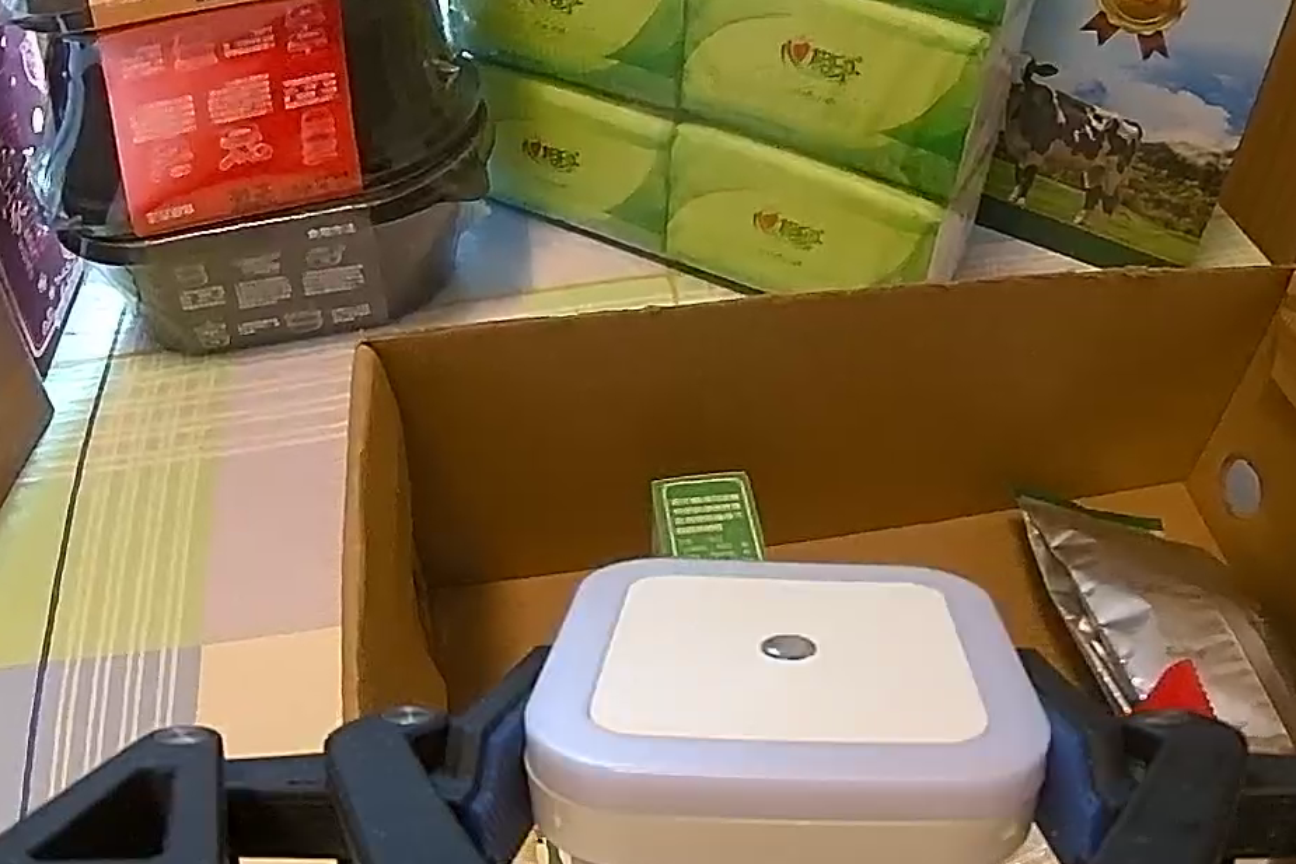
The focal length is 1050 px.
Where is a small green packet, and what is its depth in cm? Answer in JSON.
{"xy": [709, 516], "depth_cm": 31.7}
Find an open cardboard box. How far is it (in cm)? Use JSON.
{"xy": [853, 394], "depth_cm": 35.5}
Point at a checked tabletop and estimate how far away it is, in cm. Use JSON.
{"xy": [153, 534], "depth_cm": 37.4}
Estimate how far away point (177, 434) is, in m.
0.411
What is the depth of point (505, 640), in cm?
36.6
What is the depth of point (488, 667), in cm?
35.7
